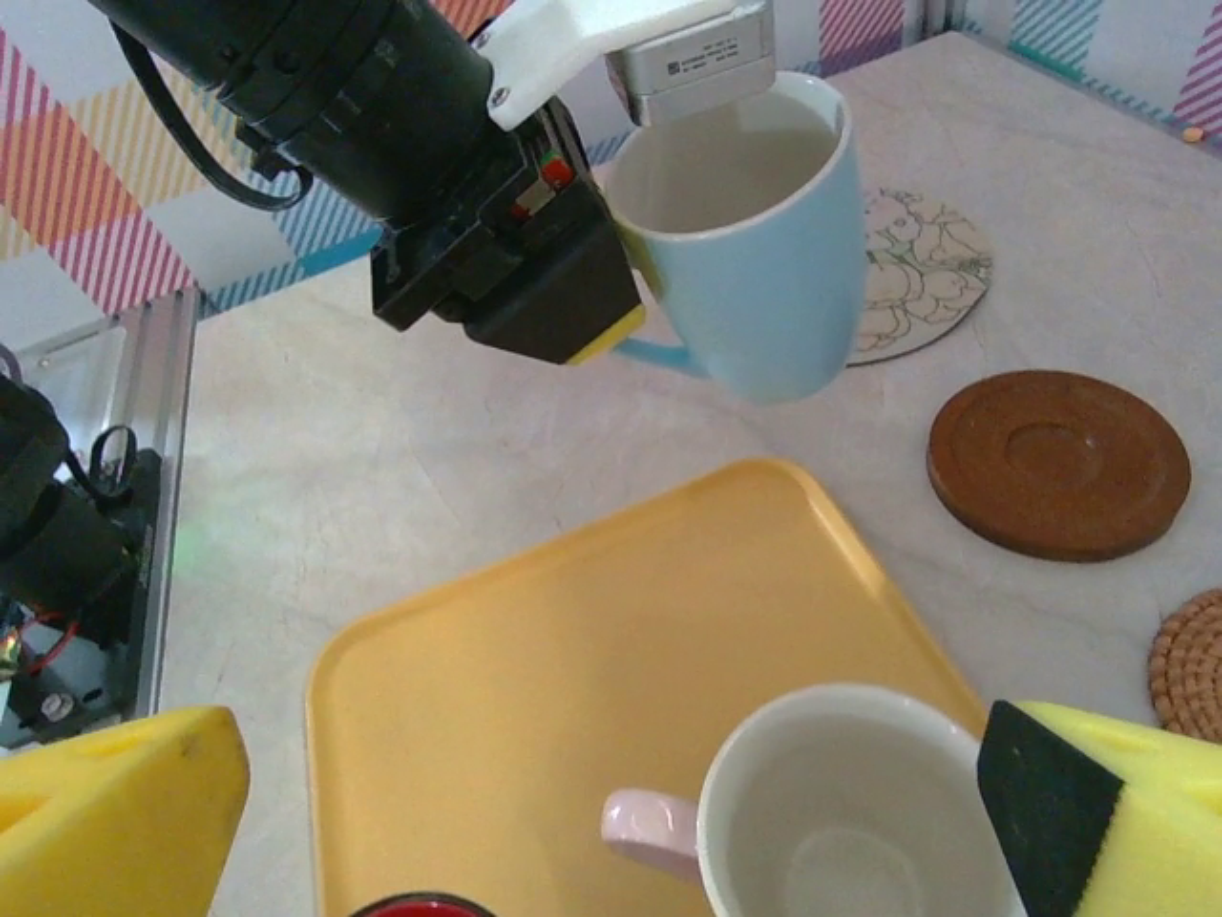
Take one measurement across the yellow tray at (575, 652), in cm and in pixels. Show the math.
Real span ≈ 27.3 cm
Edges: (316, 859), (914, 609)
Span in pixels = √((914 − 316)² + (859 − 609)²) = 648 px
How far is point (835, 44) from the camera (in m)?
0.704
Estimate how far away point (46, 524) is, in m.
0.397
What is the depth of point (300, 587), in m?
0.417
